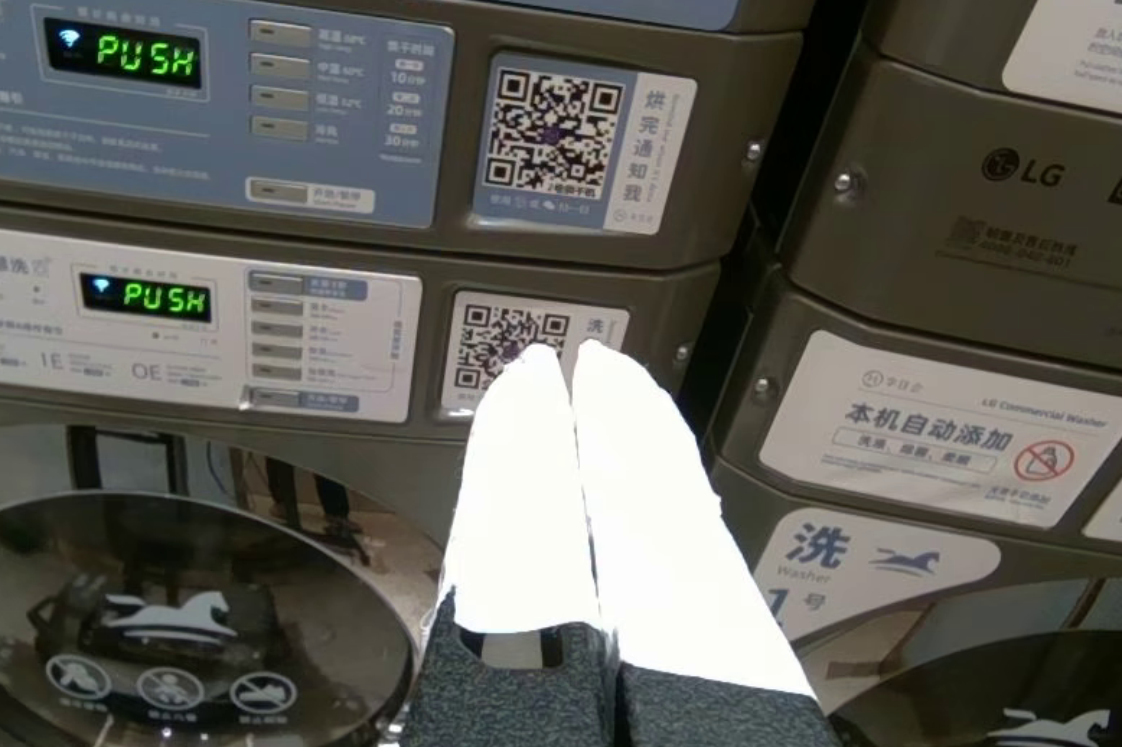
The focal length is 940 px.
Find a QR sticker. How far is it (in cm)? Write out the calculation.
Pixel: (554, 108)
Edge pixels: (490, 125), (613, 142)
Apparent span = √((613 - 490)² + (142 - 125)²) = 124 px
Physical span ≈ 6.2 cm
Distance from the camera = focal length × physical span / apparent span = 940 × 6.2 / 124 = 47.0 cm
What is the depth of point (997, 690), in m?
0.743
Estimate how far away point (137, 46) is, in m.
0.430
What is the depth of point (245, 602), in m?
0.716
